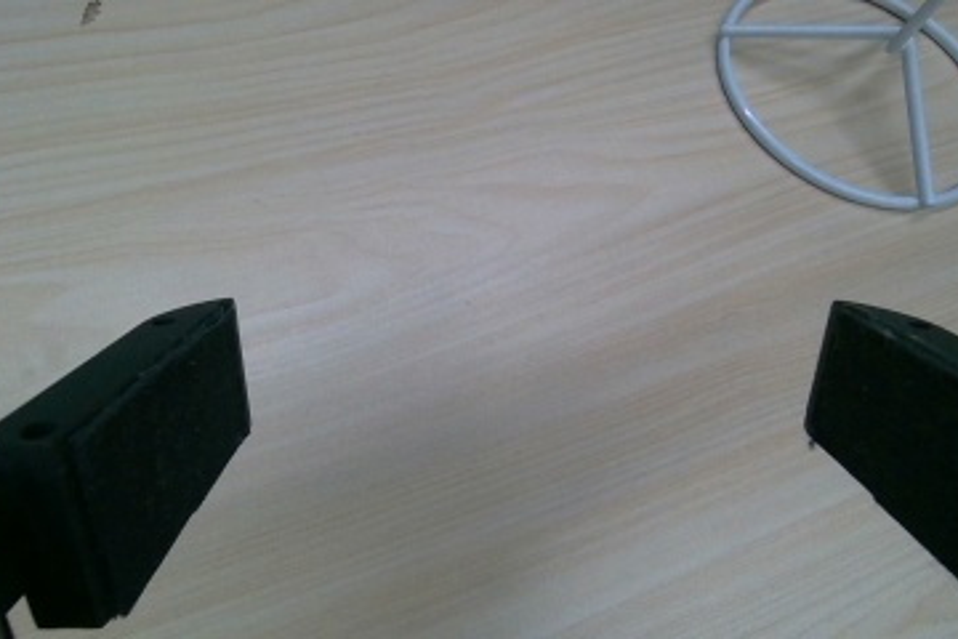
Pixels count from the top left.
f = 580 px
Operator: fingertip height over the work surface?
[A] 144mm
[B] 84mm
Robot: [B]
